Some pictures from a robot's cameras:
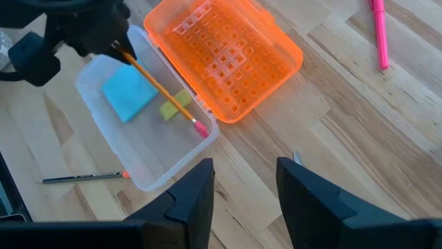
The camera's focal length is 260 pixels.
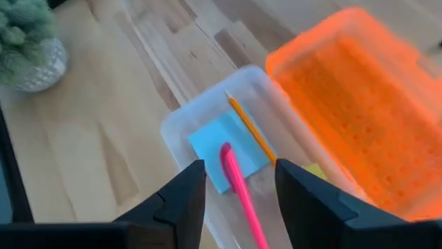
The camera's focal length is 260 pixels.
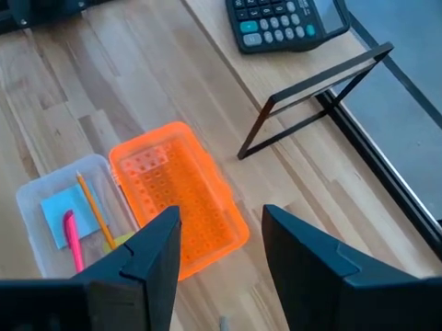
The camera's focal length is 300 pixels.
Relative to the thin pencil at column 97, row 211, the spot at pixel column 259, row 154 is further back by 10.4 cm.
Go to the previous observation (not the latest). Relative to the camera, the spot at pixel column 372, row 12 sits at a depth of 32.7 cm.
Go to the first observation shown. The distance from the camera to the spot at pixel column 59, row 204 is 38.8 cm.
